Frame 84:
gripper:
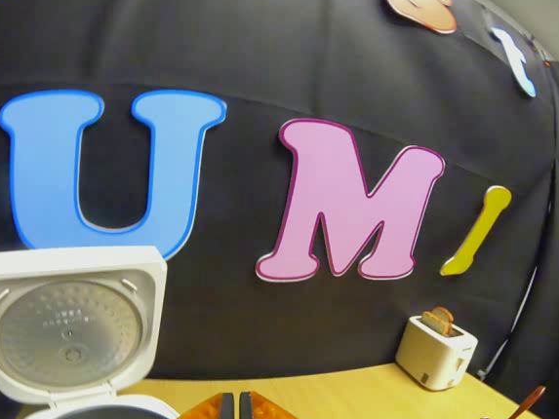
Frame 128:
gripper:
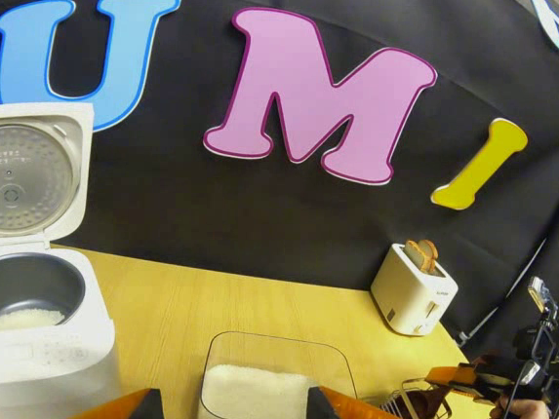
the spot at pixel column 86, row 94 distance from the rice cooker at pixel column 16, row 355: 17.3 inches
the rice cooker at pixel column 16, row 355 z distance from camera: 6.7 inches
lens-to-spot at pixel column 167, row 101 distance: 17.8 inches
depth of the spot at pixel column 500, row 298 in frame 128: 31.3 inches
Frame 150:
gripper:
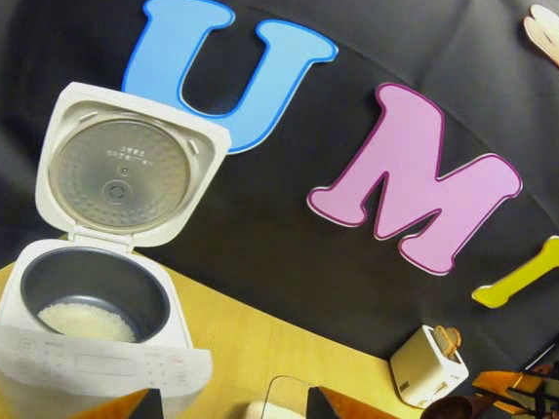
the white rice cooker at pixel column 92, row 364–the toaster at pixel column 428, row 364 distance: 28.7 inches
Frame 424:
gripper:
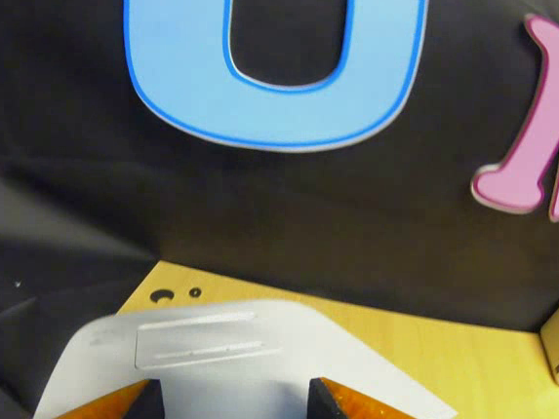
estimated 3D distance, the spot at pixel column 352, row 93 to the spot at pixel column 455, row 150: 5.3 inches
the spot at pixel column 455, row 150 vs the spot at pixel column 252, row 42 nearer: the spot at pixel column 252, row 42
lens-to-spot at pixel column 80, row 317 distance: 22.2 inches
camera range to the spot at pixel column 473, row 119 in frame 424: 10.9 inches
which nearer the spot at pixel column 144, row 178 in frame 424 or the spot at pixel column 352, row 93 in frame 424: the spot at pixel column 352, row 93 in frame 424
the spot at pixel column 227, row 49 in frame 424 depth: 10.5 inches
